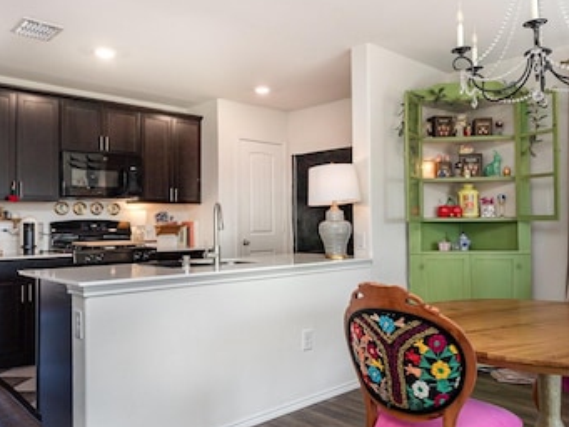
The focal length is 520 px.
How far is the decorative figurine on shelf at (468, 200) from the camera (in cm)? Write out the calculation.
Edge pixels: (468, 183), (468, 218)
Actual size ≈ 26.7 cm
Size in pixels = 218 - 183 = 35 px
Distance from the camera = focal length · actual size / size in pixels = 520 · 26.7 / 35 = 396.7 cm
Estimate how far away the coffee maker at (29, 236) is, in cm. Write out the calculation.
Edge pixels: (28, 220), (28, 255)
Actual size ≈ 32.2 cm
Size in pixels = 255 - 220 = 35 px
Distance from the camera = focal length · actual size / size in pixels = 520 · 32.2 / 35 = 478.4 cm
